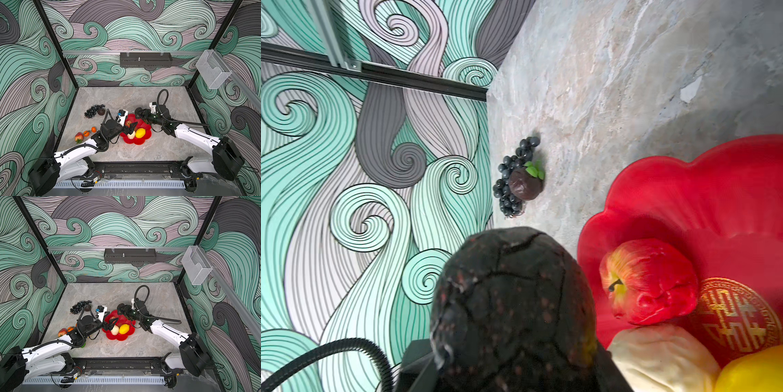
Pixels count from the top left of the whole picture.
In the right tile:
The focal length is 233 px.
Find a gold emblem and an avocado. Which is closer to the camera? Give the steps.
Gold emblem: at (734, 314), depth ≈ 18.0 cm
Avocado: at (512, 307), depth ≈ 6.2 cm
Comparison: 6.2 < 18.0
Closer: avocado
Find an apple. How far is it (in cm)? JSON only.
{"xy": [649, 281], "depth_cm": 17.7}
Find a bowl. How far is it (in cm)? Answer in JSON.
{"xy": [734, 200], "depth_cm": 16.5}
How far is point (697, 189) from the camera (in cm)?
17.7
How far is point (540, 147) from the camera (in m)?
0.44
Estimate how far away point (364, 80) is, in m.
0.64
